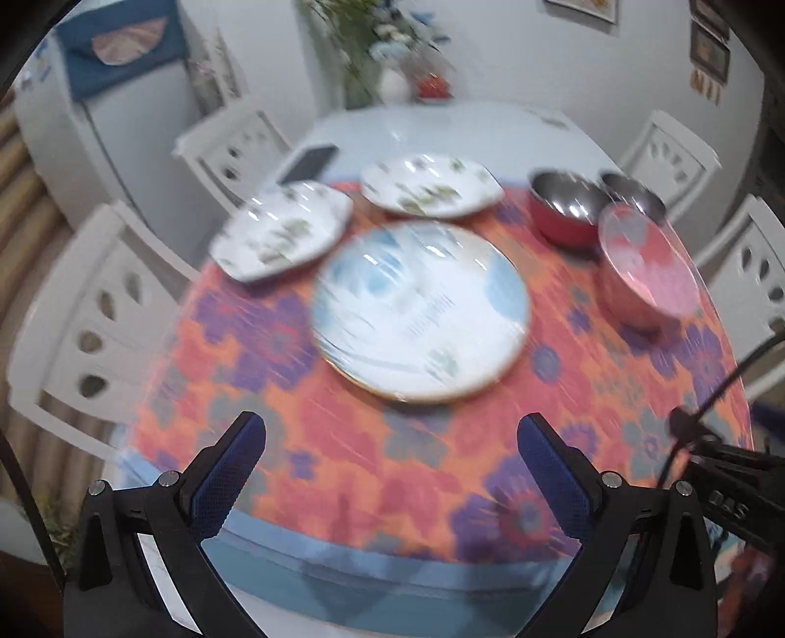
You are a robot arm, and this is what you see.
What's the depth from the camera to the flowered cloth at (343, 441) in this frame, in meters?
About 0.224 m from the camera.

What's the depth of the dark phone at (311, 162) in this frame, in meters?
About 0.520 m from the camera.

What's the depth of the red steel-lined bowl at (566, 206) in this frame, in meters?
About 0.327 m from the camera.

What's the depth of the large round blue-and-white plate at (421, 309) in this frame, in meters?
About 0.282 m from the camera.

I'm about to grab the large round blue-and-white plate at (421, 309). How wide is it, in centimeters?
That'd be about 19.4 cm.

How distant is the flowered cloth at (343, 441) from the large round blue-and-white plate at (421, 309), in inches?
Approximately 5.5 in.

